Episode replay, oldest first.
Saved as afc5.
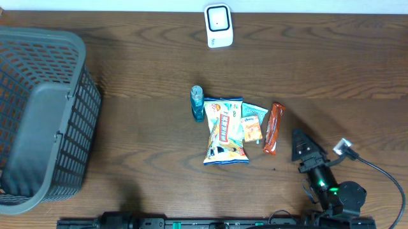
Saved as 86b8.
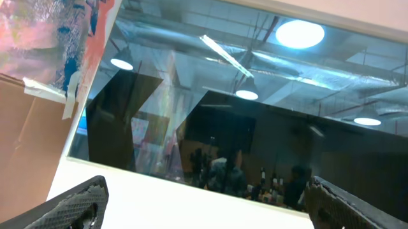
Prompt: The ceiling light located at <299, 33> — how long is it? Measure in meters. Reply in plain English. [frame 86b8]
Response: It's about 0.222 m long.

